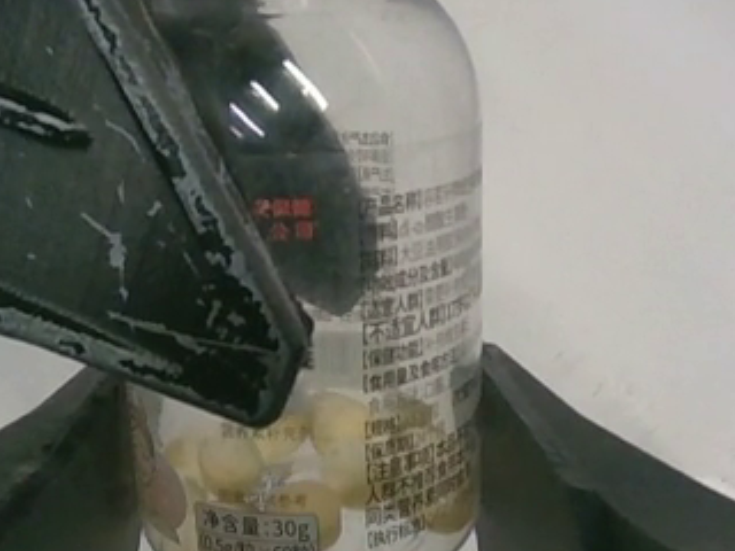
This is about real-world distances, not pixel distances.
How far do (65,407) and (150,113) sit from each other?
0.134 feet

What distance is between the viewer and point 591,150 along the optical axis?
0.43 metres

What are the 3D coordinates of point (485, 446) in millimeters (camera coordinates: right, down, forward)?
(16, 24, 125)

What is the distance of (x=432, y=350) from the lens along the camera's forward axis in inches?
4.50

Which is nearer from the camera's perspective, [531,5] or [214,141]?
[214,141]

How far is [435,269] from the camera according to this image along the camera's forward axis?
0.367 feet

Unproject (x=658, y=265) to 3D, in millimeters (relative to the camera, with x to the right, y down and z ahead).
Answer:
(131, -5, 410)

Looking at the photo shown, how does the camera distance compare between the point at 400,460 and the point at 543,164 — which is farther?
the point at 543,164

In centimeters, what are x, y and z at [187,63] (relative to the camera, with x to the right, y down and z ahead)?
(-2.1, -2.4, 10.1)

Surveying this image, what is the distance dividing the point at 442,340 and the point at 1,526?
5.9 cm

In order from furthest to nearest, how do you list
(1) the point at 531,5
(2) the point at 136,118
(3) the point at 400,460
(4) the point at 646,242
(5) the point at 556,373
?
(1) the point at 531,5 > (4) the point at 646,242 > (5) the point at 556,373 > (3) the point at 400,460 > (2) the point at 136,118

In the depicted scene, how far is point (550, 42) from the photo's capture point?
17.74 inches

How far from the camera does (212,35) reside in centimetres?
10.1

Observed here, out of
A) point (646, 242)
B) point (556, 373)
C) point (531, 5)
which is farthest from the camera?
point (531, 5)

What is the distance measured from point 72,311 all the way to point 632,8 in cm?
43.8

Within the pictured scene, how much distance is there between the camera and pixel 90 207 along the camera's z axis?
96 millimetres

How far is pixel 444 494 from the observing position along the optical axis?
121mm

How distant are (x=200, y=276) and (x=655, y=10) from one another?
44.1cm

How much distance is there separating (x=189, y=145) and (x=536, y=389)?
0.06 metres

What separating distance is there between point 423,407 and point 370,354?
11 millimetres

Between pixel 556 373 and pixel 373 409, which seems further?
pixel 556 373

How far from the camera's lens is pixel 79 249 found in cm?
9.7

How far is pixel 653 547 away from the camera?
7.0 centimetres
